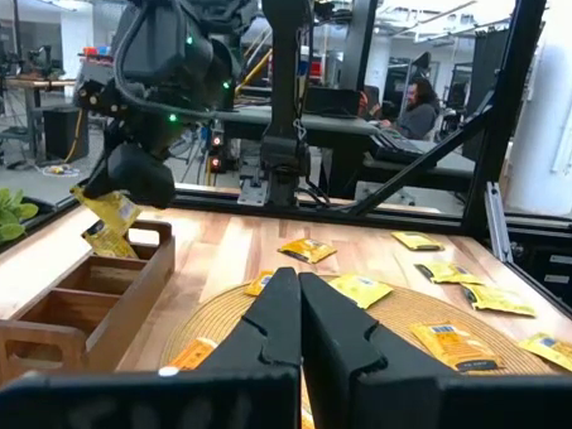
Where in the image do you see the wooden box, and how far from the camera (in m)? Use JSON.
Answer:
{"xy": [78, 317], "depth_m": 0.378}

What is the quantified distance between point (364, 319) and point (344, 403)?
1.6cm

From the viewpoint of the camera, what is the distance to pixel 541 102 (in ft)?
10.211

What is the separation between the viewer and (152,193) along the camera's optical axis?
1.372ft

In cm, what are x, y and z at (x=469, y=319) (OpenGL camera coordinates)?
(22.4, -13.0, -51.2)

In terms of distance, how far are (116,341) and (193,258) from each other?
0.241m

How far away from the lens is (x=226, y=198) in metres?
0.828

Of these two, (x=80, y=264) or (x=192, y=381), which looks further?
(x=80, y=264)

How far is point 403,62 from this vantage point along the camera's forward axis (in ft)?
13.621

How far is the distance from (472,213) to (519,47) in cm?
29.6

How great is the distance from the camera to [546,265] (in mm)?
917

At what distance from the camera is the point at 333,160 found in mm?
1055

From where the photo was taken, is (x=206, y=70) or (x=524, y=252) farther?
(x=524, y=252)

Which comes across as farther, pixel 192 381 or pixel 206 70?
pixel 206 70

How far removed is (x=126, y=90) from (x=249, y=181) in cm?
51.6

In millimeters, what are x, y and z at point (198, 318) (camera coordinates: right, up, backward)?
(-99, -117, -456)

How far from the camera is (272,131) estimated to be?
2.382 feet

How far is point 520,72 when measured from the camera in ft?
2.263
